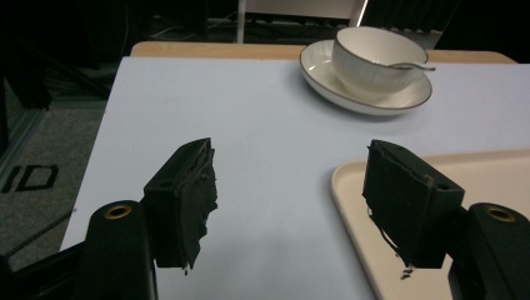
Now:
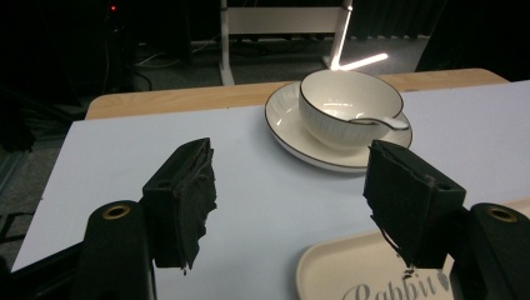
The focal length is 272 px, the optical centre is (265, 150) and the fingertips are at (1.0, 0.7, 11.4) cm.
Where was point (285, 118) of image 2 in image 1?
[317, 68]
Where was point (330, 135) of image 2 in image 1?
[360, 81]
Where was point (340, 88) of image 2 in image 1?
[372, 42]
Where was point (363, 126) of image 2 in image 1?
[394, 71]
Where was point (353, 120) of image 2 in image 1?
[385, 65]
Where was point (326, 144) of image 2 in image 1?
[355, 91]
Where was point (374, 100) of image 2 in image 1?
[401, 56]
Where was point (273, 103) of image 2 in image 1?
[306, 55]
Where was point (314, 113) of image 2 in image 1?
[349, 59]
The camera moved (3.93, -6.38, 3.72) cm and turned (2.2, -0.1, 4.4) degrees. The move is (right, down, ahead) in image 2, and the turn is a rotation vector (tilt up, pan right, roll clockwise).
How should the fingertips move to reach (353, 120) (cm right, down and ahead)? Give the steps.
In image 1: (385, 65)
Lens distortion: small
Without the rotation = (385, 65) rotated by (-2.2, 0.1, -4.4) degrees = (378, 67)
Disparity in y = 67 - 120 = -53 px
Pixels from centre = 67 - 150 = -83 px
Depth = (focal length * move down - pixels from centre * move ahead) / disparity = (272 * (-6.38) - (-83) * 3.72) / (-53) = (-1735.36 - (-308.76)) / (-53) = -1426.6 / (-53) = 26.9 cm
Right of the camera = (x - centre x) * depth / focal length = (353 - 265) * 26.9 / 272 = 8.7 cm
Down from the camera = (y - centre y) * depth / focal length = (120 - 150) * 26.9 / 272 = -3.0 cm
From the fingertips = (right, down, depth) - fingertips = (8.7, -3.0, 26.9) - (1.0, 0.7, 11.4) = (7.7, -3.7, 15.5) cm
Would closing now pinch that exact spot? no
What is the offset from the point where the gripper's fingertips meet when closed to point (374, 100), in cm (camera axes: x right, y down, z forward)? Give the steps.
In image 1: (401, 56)
Lens distortion: small
Without the rotation = (401, 56) rotated by (-2.2, 0.1, -4.4) degrees = (393, 57)
Disparity in y = 57 - 100 = -43 px
Pixels from centre = 57 - 150 = -93 px
Depth = (focal length * move down - pixels from centre * move ahead) / disparity = (272 * (-6.38) - (-93) * 3.72) / (-43) = (-1735.36 - (-345.96)) / (-43) = -1389.4 / (-43) = 32.3 cm
Right of the camera = (x - centre x) * depth / focal length = (374 - 265) * 32.3 / 272 = 12.9 cm
Down from the camera = (y - centre y) * depth / focal length = (100 - 150) * 32.3 / 272 = -5.9 cm
From the fingertips = (right, down, depth) - fingertips = (12.9, -5.9, 32.3) - (1.0, 0.7, 11.4) = (11.9, -6.6, 20.9) cm
Would closing now pinch that exact spot? no
